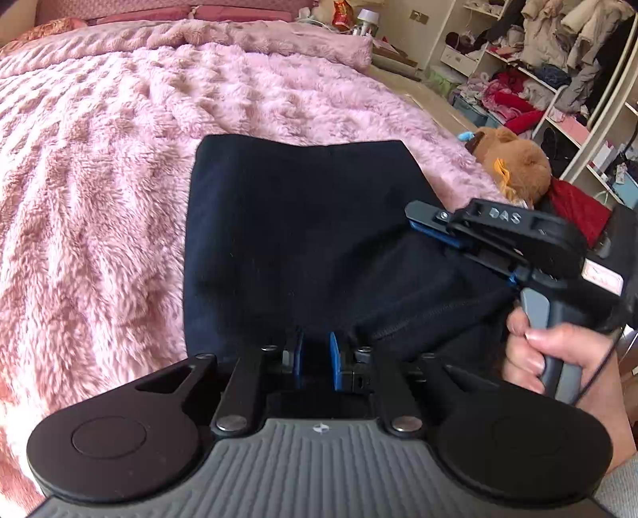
Which is the more faraway one, the point at (402,177) or the point at (335,279)?

the point at (402,177)

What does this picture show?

A folded dark garment lies on a bed with a fluffy pink cover, with a hand-held gripper device in view and shelves of clothes in the background.

Distance of the point at (501,72) from the lens? Use inches.

about 59.8 in

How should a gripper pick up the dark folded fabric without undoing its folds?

Pinch all the layers together at a folded edge and lift slowly while keeping it level.

Pick the nearer of the pink fluffy blanket seen at (100,167) and the point at (497,240).

the point at (497,240)

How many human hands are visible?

One hand

